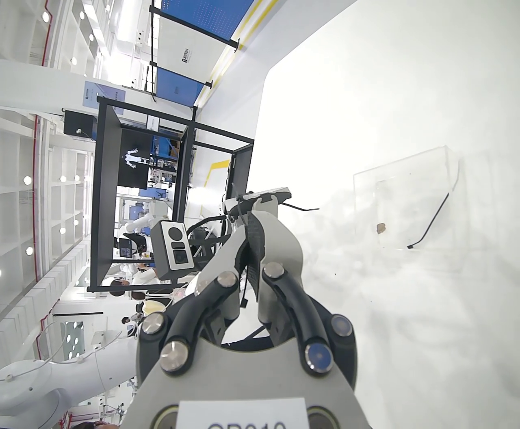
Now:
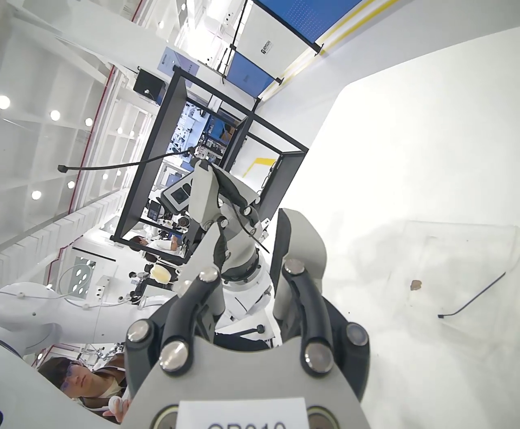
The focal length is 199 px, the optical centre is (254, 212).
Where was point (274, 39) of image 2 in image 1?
[191, 46]
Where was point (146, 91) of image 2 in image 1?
[78, 130]
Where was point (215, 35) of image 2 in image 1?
[132, 57]
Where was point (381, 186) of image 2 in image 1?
[327, 152]
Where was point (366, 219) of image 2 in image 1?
[323, 185]
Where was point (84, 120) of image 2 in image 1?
[22, 179]
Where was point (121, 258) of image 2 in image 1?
[108, 308]
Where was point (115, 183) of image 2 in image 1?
[75, 233]
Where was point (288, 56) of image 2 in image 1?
[210, 59]
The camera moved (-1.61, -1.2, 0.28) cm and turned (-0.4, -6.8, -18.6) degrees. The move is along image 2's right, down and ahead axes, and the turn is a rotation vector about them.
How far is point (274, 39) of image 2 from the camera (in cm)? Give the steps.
In image 1: (191, 46)
Lens distortion: too large to triangulate
Depth: about 267.0 cm
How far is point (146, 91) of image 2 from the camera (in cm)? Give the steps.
In image 1: (78, 130)
Lens distortion: too large to triangulate
Depth: about 266.1 cm
